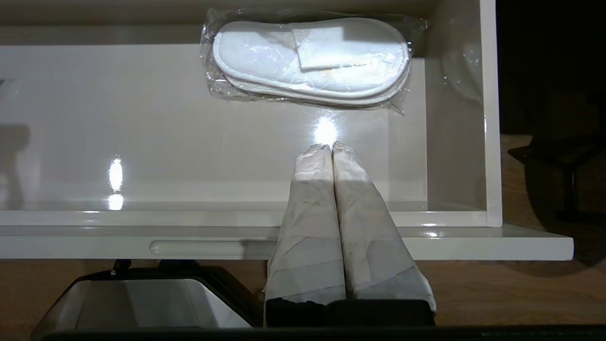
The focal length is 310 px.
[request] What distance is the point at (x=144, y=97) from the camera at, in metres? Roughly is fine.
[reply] 0.44 metres
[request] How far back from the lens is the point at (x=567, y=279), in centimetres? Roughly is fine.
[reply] 81 centimetres
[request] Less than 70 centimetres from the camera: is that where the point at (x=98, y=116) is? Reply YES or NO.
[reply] YES
